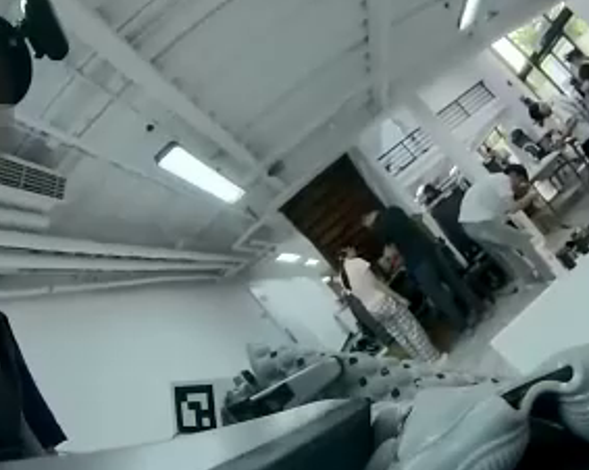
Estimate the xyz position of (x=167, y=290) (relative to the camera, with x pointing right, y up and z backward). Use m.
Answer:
(-1.414, -0.588, -3.578)

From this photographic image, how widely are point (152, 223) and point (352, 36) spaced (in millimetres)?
2622

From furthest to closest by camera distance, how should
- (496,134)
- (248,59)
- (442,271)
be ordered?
(496,134), (442,271), (248,59)

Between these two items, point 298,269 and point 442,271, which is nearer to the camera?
point 442,271

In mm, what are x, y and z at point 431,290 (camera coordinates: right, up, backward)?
(1347, -563, -2912)

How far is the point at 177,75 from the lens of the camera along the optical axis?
6.956 ft

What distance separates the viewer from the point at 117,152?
2295mm

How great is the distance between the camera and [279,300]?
195.92 inches

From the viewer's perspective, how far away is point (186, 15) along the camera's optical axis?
1.764 m

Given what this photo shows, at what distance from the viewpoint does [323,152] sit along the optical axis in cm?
404.7

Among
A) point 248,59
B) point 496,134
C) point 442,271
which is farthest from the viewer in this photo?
point 496,134

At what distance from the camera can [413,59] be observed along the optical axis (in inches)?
140.39

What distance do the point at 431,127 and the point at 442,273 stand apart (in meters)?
2.058

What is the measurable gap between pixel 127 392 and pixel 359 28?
11.682 feet

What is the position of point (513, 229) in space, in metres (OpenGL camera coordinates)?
(1.815, 0.057, -2.219)

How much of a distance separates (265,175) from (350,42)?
1.633 metres

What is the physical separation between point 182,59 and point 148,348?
2.257 meters

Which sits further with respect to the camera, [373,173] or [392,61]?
[373,173]

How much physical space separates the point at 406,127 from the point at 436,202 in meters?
1.246

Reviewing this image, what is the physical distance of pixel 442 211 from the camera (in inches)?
154.43

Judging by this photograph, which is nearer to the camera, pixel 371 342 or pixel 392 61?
pixel 392 61

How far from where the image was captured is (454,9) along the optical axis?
3021 millimetres

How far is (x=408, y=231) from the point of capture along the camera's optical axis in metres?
2.987
